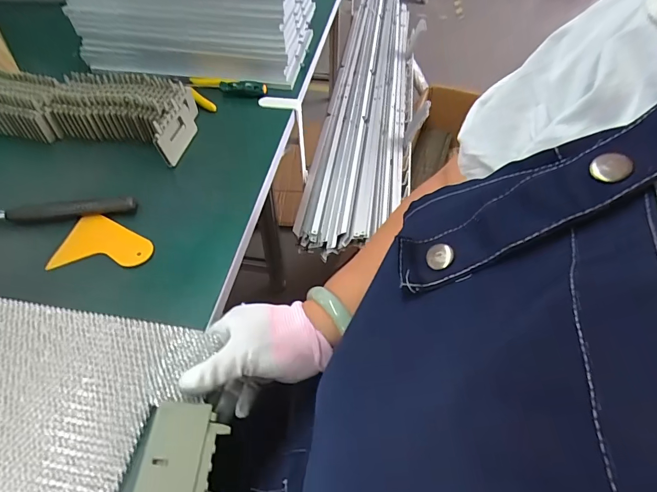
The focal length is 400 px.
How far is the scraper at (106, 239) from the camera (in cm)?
43.7
